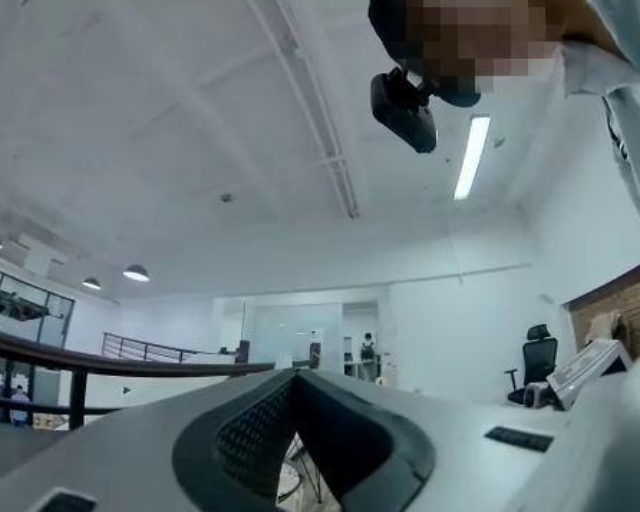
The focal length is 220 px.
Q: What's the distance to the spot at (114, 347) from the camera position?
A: 4.00 metres.
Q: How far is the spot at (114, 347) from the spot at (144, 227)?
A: Best guess: 3.57 metres.
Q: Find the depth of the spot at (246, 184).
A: Roughly 3.13 metres.
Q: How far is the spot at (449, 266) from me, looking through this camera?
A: 3.06 metres from the camera.
